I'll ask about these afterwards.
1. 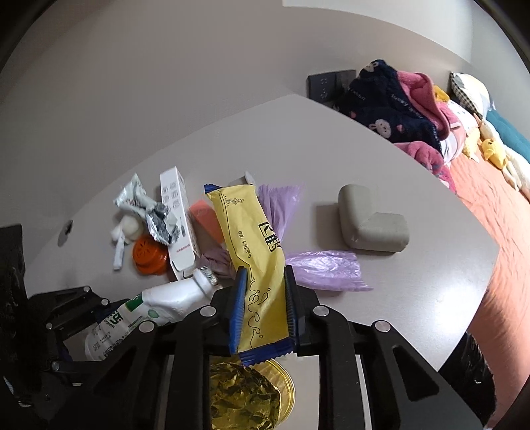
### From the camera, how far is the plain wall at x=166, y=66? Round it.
9 inches

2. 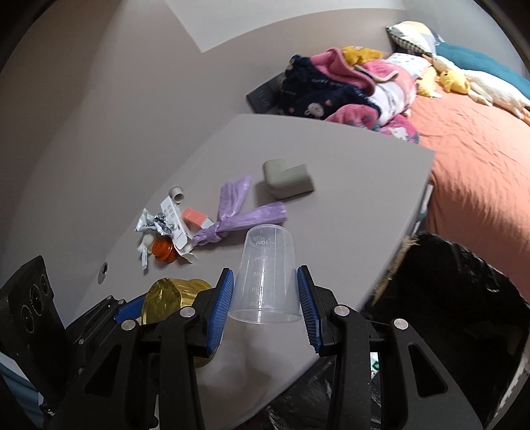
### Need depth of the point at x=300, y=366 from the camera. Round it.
6 inches

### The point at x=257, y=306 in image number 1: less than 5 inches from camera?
yes

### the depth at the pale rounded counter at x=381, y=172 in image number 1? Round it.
9 inches

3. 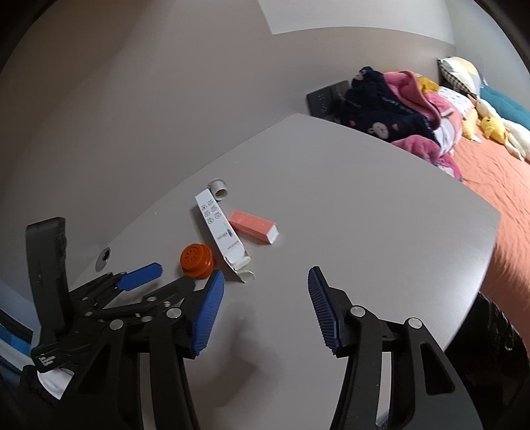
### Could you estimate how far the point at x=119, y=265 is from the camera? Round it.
12 inches

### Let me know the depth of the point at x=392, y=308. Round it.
6 inches

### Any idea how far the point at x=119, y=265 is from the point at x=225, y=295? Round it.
10 inches

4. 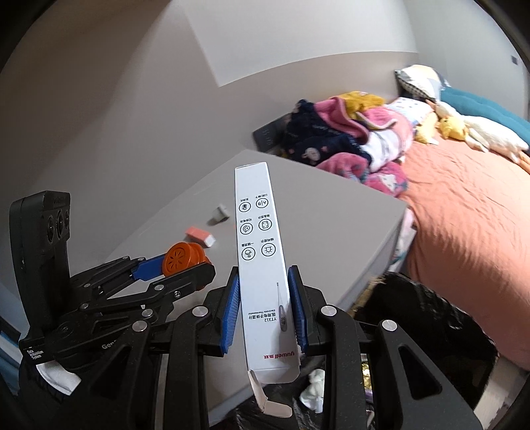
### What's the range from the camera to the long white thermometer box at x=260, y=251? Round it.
4 inches

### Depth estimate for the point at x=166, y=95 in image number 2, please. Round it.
14 inches

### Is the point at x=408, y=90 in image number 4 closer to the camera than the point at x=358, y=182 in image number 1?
no

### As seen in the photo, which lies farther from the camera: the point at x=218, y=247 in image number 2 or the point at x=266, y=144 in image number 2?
the point at x=266, y=144 in image number 2

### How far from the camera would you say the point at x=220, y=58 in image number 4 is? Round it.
16 inches

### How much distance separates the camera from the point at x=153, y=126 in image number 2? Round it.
15 inches

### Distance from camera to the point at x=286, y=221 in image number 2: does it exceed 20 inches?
no

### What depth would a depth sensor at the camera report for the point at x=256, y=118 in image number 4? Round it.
23 inches

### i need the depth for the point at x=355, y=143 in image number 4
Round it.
18 inches

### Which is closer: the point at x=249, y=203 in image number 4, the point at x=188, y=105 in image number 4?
the point at x=249, y=203 in image number 4

